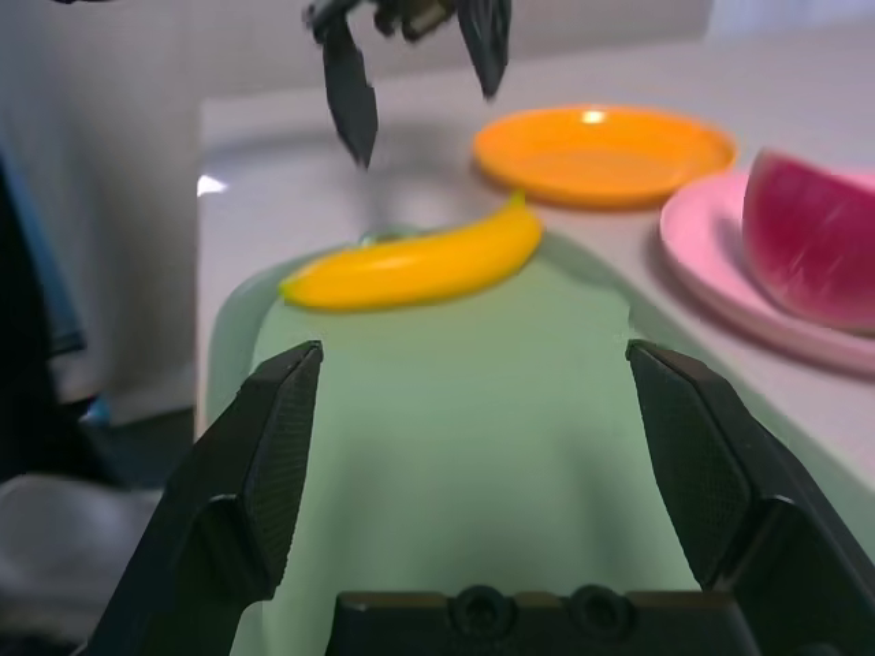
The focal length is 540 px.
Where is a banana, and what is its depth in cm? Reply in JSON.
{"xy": [454, 263], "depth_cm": 26.7}
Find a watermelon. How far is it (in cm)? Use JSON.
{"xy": [810, 217], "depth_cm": 22.7}
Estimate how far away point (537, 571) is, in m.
0.153
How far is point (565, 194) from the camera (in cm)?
34.5
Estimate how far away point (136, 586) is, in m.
0.068
